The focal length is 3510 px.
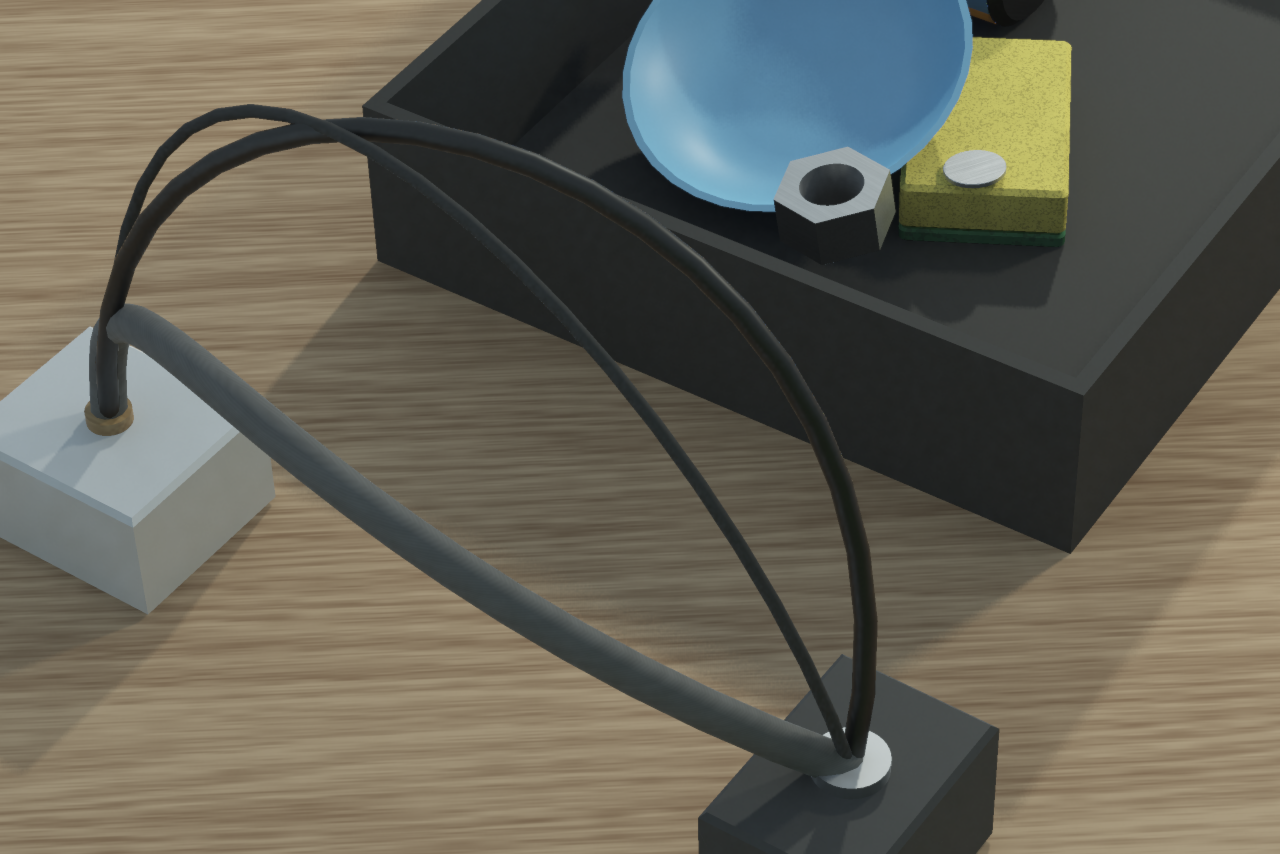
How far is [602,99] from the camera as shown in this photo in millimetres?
1413

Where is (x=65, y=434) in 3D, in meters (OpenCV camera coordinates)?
(-0.198, 0.003, 1.213)

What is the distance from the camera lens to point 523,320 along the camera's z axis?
4.327 ft

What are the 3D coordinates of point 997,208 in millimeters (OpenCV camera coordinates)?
(135, -83, 1328)

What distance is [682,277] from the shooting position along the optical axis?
1252 mm

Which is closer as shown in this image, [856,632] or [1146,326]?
[856,632]

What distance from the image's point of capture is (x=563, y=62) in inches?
55.22

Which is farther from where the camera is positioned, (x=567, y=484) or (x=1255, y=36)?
(x=1255, y=36)

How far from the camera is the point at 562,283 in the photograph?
4.240 ft

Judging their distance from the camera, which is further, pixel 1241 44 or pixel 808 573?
pixel 1241 44

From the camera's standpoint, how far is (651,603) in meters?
1.211

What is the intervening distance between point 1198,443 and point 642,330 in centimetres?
20.5

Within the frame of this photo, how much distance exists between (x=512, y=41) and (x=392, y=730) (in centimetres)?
31.6

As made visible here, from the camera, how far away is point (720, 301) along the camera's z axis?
102.3cm

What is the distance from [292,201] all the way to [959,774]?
42.3cm

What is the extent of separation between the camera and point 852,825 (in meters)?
1.066

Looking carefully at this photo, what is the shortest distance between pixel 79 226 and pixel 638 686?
1.363ft

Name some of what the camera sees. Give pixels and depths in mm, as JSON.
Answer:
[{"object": "coin", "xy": [974, 169], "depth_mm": 1326}, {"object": "nut", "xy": [834, 205], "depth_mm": 1282}]
